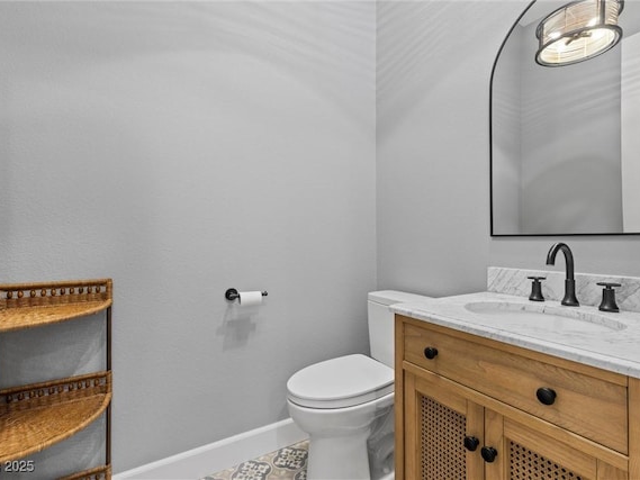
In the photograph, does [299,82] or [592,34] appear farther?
[299,82]

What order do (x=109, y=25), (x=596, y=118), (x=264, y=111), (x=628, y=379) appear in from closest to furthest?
(x=628, y=379) < (x=596, y=118) < (x=109, y=25) < (x=264, y=111)

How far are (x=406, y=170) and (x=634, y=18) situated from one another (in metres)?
1.04

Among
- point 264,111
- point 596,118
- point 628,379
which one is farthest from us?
point 264,111

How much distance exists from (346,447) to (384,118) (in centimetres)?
174

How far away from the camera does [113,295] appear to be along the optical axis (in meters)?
1.45

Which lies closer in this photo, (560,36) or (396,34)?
(560,36)

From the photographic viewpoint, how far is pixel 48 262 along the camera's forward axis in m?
1.35

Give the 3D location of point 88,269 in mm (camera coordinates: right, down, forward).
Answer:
(-915, 116, 1419)

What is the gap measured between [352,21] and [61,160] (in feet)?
5.51

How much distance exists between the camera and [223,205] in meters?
1.67

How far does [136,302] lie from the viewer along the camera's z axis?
150cm

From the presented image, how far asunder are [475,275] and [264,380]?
115 centimetres

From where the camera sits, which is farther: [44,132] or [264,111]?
[264,111]

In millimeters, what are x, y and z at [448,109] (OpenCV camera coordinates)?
(632, -640, 1701)

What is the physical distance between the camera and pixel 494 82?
150 cm

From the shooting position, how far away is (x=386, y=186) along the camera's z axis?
2074mm

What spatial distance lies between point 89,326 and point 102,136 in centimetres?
76

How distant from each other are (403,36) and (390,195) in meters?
0.89

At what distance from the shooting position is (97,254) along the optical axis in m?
1.43

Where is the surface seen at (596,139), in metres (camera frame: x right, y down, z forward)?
(0.98, -0.35, 1.20)

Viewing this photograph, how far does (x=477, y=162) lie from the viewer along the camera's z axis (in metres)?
1.57

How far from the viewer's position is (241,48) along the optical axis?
172 cm
